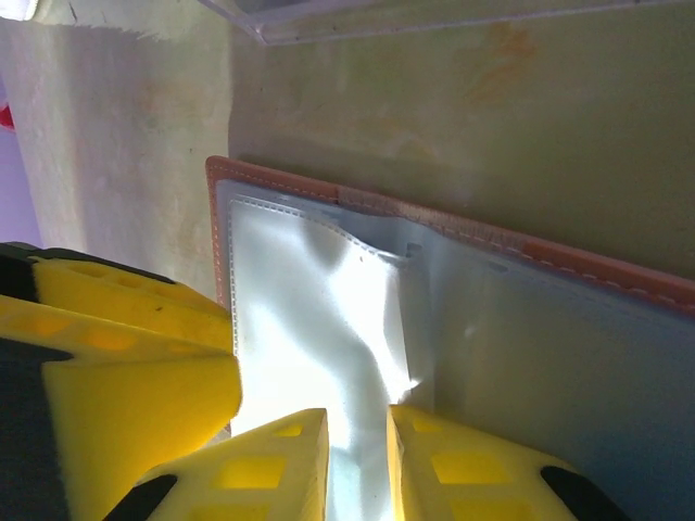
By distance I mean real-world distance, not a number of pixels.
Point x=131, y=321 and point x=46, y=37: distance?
In the real scene, point x=131, y=321 and point x=46, y=37 are separated by 0.251 m, point to point.
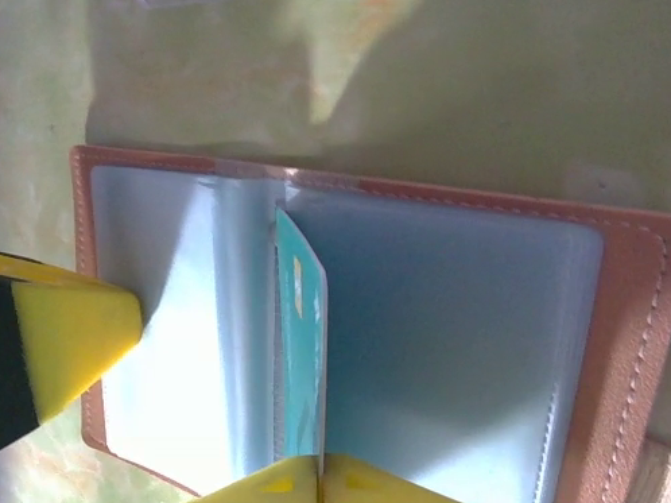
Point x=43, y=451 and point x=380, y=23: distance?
In the real scene, point x=43, y=451 and point x=380, y=23 are separated by 0.229 m, point to point.
